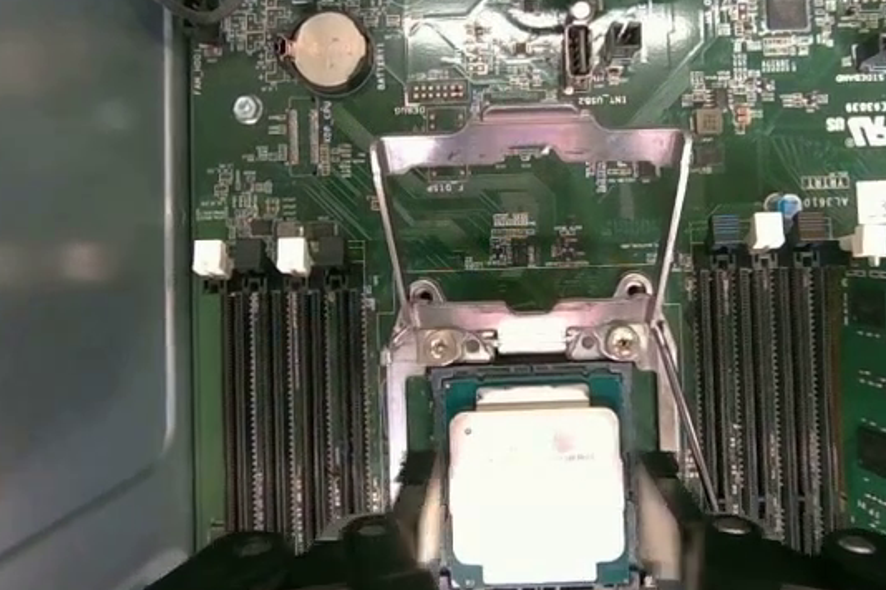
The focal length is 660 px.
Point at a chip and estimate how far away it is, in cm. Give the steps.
Location: (783, 2)
Endpoints: (764, 9), (807, 9)
Size in the image = 807 - 764 = 43 px
Physical size ~ 1.2 cm
Distance = focal length * physical size / size in the image = 660 * 1.2 / 43 = 18.4 cm
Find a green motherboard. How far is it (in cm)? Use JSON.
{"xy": [843, 82], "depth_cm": 17.5}
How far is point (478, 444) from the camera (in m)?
0.163
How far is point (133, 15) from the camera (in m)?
0.158
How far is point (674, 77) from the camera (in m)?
0.176
